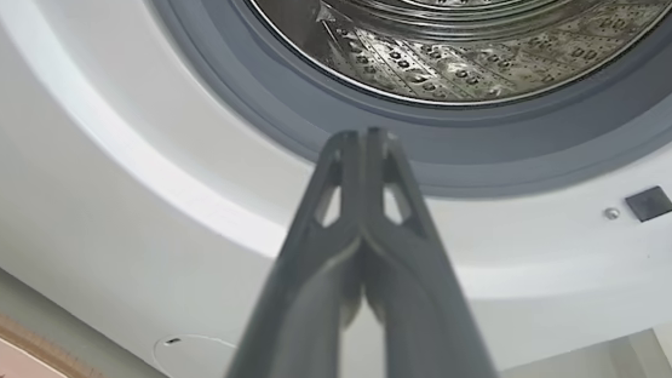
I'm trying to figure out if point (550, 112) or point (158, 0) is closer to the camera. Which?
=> point (158, 0)
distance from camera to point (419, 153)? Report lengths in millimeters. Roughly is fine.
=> 378
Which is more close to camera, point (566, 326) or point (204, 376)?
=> point (566, 326)
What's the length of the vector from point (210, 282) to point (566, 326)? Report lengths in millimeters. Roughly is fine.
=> 259
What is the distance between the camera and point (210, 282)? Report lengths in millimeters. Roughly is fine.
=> 465
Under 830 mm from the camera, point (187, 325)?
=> Yes.
